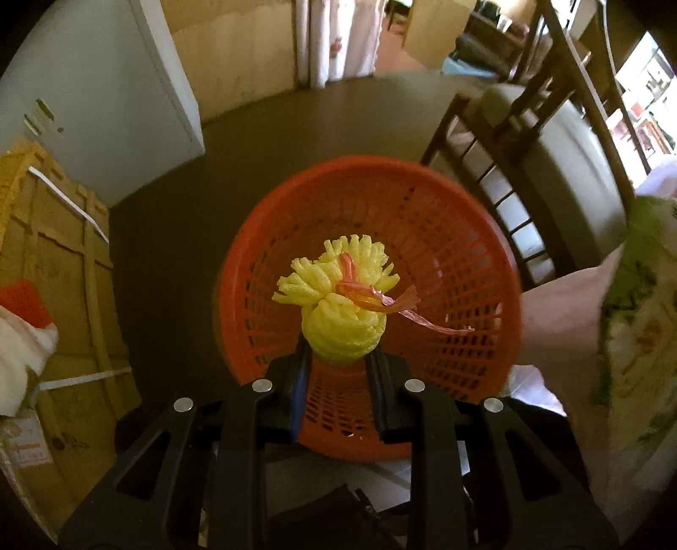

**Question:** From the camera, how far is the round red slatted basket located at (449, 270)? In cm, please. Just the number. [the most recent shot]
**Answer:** 22

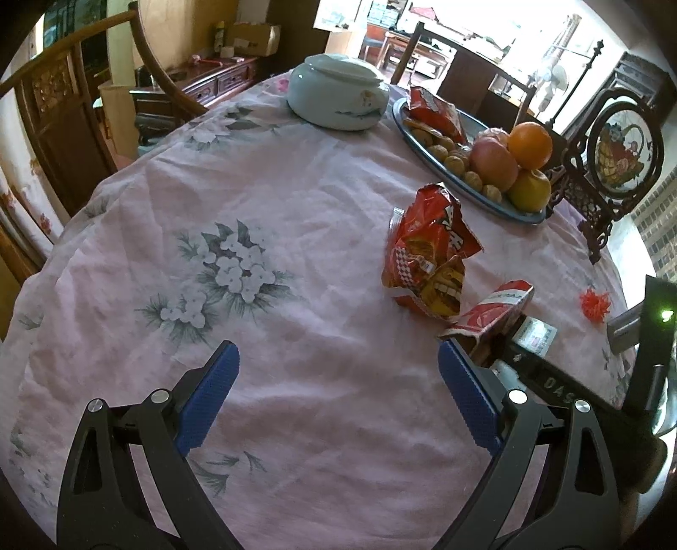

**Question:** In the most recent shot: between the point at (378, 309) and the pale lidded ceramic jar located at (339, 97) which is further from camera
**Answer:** pale lidded ceramic jar located at (339, 97)

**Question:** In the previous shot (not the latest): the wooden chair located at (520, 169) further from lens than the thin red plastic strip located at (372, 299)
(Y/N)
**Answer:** Y.

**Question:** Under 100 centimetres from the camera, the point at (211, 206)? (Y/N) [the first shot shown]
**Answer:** Y.

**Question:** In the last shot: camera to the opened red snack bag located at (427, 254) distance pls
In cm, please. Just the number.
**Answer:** 17

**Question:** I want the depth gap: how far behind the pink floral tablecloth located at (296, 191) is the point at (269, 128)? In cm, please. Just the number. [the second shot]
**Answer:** 4

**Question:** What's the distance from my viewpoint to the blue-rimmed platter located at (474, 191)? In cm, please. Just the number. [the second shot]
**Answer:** 28

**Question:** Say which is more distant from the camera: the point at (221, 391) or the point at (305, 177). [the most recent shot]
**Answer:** point at (305, 177)

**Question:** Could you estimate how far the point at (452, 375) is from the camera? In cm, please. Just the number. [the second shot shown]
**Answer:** 9

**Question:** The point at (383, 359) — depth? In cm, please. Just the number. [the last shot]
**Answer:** 17

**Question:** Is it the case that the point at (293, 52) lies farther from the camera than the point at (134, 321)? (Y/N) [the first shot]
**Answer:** Y.

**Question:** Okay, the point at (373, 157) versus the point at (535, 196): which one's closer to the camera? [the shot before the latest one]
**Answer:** point at (373, 157)

